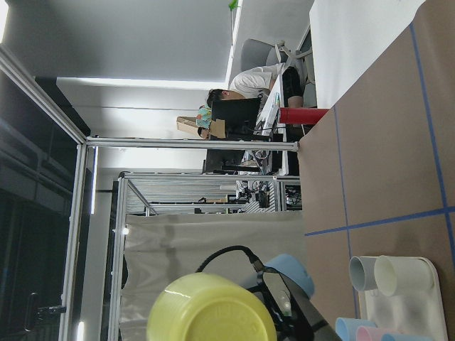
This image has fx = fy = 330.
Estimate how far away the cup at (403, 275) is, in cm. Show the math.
Real size ≈ 6.7 cm
Endpoints: (403, 257), (403, 293)
Size in the image = 293 − 257 = 36 px
Depth = focal length × real size ÷ size in the image = 330 × 6.7 ÷ 36 = 61.4 cm
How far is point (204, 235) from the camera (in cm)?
188.7
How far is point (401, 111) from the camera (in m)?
0.730
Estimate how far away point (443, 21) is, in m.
0.604
